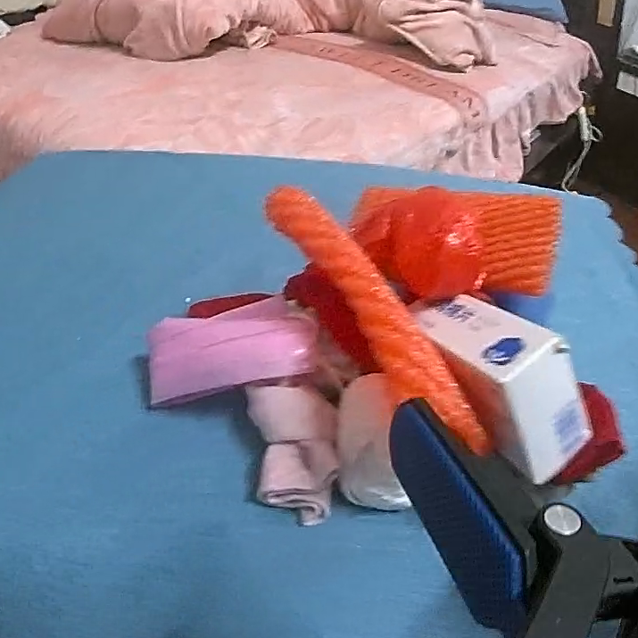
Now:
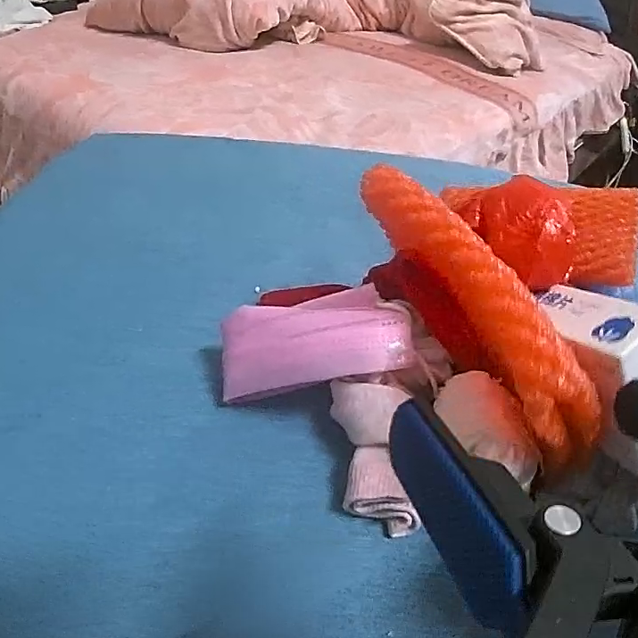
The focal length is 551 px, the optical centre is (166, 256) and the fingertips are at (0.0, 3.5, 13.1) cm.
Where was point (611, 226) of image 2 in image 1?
[526, 234]
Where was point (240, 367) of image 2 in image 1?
[164, 373]
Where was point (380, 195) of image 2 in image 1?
[280, 218]
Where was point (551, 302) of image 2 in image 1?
[453, 314]
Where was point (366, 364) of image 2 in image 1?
[273, 369]
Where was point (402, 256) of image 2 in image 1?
[309, 271]
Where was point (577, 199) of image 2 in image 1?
[491, 207]
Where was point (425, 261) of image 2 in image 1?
[323, 272]
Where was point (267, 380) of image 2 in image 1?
[187, 385]
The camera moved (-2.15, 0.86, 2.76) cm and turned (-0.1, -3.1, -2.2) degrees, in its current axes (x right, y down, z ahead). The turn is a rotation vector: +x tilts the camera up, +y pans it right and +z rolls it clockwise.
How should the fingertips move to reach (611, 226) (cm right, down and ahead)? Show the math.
Match in image 1: (526, 234)
Lens distortion: too large to triangulate
Estimated depth ≈ 20.6 cm
Right of the camera ≈ 22.1 cm
Down from the camera ≈ -1.5 cm
From the fingertips = (right, down, depth) - fingertips = (22.1, -1.5, 20.6) - (0.0, 3.5, 13.1) = (22.1, -5.0, 7.5) cm
Between the fingers? no
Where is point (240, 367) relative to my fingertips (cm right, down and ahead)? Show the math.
Match in image 1: (164, 373)
Lens distortion: small
With the camera's turn undone = (164, 373) rotated by (0.1, 3.1, 2.2) degrees = (189, 373)
Parallax in x = 189 - 240 = -51 px
Pixels from centre = 189 - 166 = 23 px
Depth = (focal length × move right - pixels from centre × move ahead) / parallax = (551 × (-2.15) - 23 × 2.76) / (-51) = (-1184.65 - 63.48) / (-51) = -1248.13 / (-51) = 24.5 cm
Right of the camera = (x - centre x) × depth / focal length = (240 - 166) × 24.5 / 551 = 3.3 cm
Down from the camera = (y - centre y) × depth / focal length = (367 - 256) × 24.5 / 551 = 4.9 cm
From the fingertips = (right, down, depth) - fingertips = (3.3, 4.9, 24.5) - (0.0, 3.5, 13.1) = (3.3, 1.4, 11.4) cm
Between the fingers? no
